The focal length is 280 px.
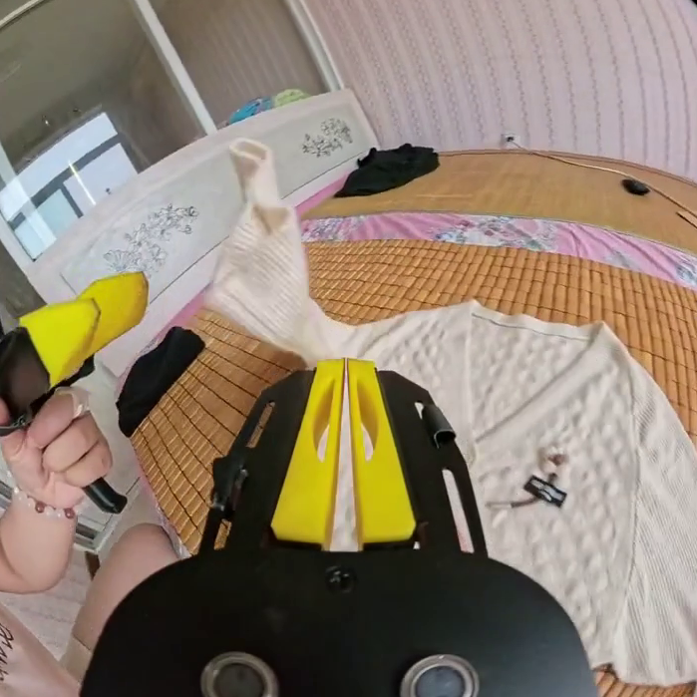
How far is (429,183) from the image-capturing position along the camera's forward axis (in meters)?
1.149

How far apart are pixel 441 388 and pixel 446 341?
101 millimetres

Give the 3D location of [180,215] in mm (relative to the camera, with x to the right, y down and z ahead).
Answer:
(-721, -585, 1020)

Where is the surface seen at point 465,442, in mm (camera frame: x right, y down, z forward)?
(166, 131, 366)

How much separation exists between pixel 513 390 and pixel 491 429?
0.076 m

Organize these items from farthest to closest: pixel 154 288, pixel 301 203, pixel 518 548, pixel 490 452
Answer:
pixel 301 203 → pixel 154 288 → pixel 490 452 → pixel 518 548

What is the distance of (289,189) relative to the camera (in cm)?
136.0

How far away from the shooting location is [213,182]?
3.560 ft

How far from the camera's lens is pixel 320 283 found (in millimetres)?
806

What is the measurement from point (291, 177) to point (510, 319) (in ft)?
4.505

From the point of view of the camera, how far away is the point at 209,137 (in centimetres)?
102.3

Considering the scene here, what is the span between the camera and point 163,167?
91.8 cm

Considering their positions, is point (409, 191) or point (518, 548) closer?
point (518, 548)

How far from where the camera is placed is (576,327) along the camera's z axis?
41.2cm

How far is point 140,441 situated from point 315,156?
163.9 centimetres

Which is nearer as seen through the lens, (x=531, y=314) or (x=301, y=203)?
(x=531, y=314)

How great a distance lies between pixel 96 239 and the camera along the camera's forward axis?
797 mm

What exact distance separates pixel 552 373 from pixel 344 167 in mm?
1716

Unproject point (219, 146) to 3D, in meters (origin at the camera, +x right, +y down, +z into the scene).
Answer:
(-0.602, -0.975, 1.062)

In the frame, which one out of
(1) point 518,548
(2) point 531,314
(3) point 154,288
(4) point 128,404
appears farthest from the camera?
(3) point 154,288

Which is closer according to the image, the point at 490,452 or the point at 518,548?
the point at 518,548

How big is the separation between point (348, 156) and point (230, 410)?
172.4cm

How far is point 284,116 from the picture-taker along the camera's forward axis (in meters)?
1.249
